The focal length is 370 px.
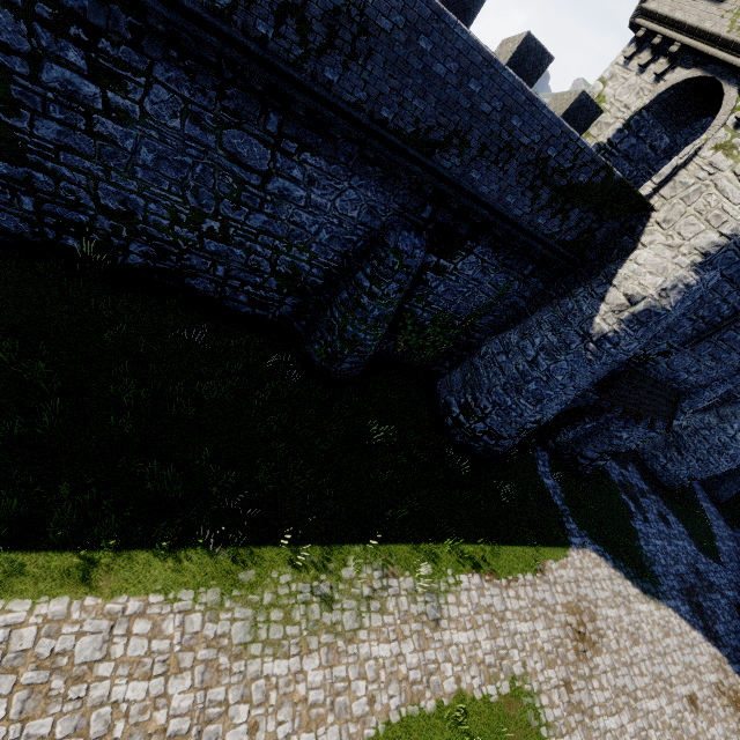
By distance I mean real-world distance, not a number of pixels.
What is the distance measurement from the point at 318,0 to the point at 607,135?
39.4 ft

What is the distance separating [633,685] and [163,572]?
16330mm

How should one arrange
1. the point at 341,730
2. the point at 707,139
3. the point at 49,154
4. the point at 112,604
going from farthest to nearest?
the point at 707,139 → the point at 49,154 → the point at 341,730 → the point at 112,604

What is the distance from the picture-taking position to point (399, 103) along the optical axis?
8.77m

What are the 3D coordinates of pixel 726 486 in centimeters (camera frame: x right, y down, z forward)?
(2824, 920, 2930)

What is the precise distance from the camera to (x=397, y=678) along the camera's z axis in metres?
9.27

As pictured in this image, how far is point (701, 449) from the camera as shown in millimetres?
24438

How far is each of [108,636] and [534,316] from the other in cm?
1535

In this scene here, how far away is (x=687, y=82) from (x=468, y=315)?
10.1 meters

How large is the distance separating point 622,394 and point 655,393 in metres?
2.25

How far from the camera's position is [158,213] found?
10633mm

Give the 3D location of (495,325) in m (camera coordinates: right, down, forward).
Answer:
(5.56, -1.97, 16.41)

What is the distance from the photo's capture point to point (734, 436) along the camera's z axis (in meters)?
23.4

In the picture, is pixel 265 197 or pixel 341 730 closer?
pixel 341 730

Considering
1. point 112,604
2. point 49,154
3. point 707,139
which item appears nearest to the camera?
point 112,604

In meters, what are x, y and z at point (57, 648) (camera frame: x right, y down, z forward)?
(-5.60, 4.98, 6.62)

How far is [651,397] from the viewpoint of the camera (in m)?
15.7

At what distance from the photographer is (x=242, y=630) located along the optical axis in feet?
26.9

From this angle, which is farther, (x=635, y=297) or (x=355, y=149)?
(x=635, y=297)

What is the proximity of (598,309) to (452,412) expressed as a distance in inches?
272

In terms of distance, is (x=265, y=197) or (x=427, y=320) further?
(x=427, y=320)

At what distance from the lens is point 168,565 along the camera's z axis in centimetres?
821

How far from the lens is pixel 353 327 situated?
513 inches
